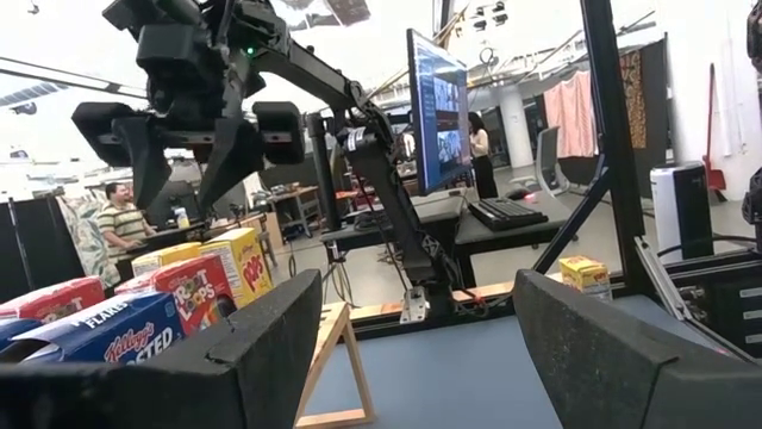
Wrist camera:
forward distance from the gripper tips along the approach axis to the red box located at 60,299 ... 164 millimeters.
left-right and up-down from the tool axis to the red box located at 60,299 ... Left: 267 millimeters, then down: 108 millimeters.
fingertip-to-yellow box located at 236,246 lateral offset ... Left: 171 millimeters.
the yellow box located at 236,246 offset from the jaw tips along pointing direction ... 284 millimeters.
